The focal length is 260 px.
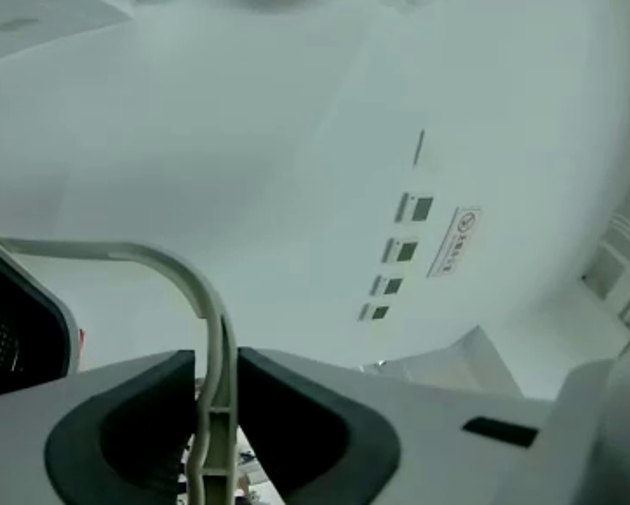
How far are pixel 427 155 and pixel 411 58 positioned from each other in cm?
20.9

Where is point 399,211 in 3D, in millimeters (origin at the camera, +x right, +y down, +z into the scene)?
(205, -95, 658)

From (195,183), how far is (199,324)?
0.447 m

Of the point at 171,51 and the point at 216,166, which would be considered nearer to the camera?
the point at 171,51

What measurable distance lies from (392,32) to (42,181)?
75.4 centimetres

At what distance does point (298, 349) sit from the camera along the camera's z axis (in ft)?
3.037

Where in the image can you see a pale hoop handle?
(190, 291)

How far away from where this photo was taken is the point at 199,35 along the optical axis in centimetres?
30.8

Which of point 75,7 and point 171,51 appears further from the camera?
point 171,51

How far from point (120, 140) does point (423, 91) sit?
1.951 ft

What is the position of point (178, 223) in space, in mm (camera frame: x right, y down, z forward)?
(-284, -60, 499)

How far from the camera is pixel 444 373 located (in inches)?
115.21

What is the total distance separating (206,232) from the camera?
1.750 feet

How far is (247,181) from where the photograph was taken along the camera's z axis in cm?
49.3

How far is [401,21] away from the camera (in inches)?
15.50

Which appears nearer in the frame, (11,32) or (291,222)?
(11,32)

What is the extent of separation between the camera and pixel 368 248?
0.701 metres

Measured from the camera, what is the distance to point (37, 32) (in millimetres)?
151
